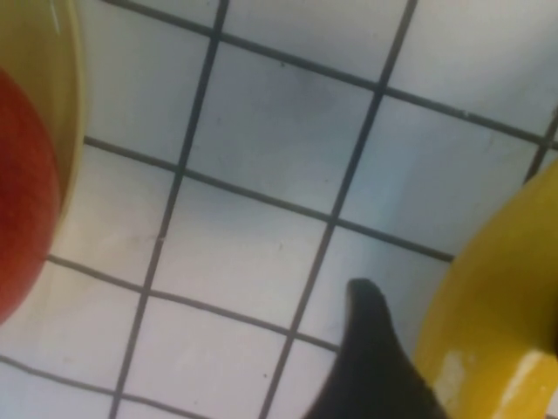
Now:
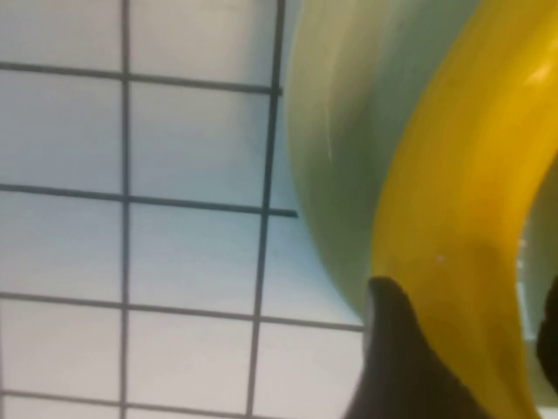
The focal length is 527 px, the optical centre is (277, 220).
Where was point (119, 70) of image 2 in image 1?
out of view
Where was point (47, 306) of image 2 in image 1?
out of view
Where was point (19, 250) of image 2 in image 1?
out of view
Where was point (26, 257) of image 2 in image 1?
out of view
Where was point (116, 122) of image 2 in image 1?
out of view
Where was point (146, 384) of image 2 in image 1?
out of view
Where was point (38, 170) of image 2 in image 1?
out of view
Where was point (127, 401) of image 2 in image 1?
out of view
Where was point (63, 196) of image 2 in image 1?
out of view
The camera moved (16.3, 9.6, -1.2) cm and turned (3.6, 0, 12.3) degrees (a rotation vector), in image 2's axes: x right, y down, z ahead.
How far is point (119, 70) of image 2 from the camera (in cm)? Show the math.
Same point in image 1: out of view, so can't triangulate
Depth by eye ≈ 17.3 cm
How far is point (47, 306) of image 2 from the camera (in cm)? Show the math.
Same point in image 1: out of view, so can't triangulate
Depth by eye ≈ 19.6 cm
